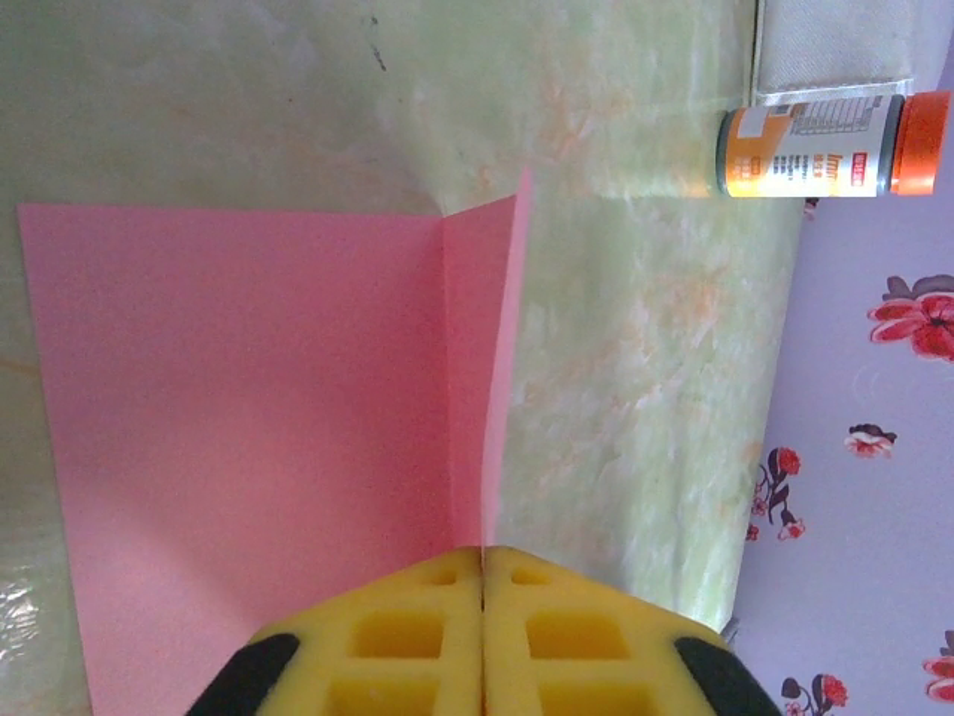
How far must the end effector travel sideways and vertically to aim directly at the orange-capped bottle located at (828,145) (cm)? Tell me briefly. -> Correction is 18.5cm right and 1.9cm up.
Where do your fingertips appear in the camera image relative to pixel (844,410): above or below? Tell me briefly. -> In the camera image, the fingertips are below pixel (844,410).
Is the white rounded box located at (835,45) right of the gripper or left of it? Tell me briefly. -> The answer is right.
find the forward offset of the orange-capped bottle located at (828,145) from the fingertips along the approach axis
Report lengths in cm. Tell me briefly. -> 26.8cm from the fingertips.
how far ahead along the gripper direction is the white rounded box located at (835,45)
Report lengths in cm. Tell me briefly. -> Close to 33.8cm.
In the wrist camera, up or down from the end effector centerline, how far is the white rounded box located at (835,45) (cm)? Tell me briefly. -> Looks like 6.6cm up.
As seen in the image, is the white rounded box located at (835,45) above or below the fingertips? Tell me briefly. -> The white rounded box located at (835,45) appears above the fingertips in the image.
